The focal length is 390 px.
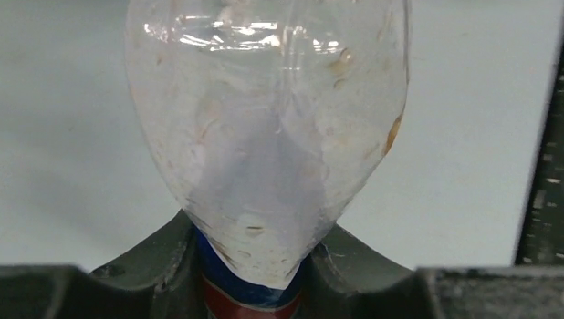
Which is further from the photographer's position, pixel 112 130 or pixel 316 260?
pixel 112 130

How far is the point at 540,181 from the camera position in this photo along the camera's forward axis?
1.013 feet

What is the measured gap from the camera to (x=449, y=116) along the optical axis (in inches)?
13.23

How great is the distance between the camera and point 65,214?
16.37 inches

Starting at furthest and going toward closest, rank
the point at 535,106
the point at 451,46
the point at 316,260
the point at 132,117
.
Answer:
1. the point at 132,117
2. the point at 451,46
3. the point at 535,106
4. the point at 316,260

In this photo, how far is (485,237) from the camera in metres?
0.311

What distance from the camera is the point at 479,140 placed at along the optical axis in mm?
326

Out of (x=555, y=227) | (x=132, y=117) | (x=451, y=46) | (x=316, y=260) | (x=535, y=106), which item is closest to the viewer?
(x=316, y=260)

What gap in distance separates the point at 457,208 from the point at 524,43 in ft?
0.495

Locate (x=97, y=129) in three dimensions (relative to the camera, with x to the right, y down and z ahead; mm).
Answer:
(-208, -33, 429)

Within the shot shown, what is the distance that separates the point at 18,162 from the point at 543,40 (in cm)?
55.4

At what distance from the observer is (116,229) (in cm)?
39.5

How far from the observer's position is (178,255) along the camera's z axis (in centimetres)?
8.2

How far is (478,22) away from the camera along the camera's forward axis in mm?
347

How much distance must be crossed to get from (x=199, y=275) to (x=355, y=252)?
3.7 centimetres

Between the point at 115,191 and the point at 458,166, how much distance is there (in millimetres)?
330

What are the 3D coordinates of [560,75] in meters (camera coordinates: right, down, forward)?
(0.222, -0.068, 0.320)

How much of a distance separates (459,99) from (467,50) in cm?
4.6

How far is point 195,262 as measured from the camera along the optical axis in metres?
0.087

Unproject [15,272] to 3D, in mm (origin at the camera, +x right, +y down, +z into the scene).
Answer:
(-23, 10, 33)

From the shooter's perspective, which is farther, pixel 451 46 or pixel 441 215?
pixel 451 46

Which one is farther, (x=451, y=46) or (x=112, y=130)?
(x=112, y=130)

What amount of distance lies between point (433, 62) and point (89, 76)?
375 millimetres
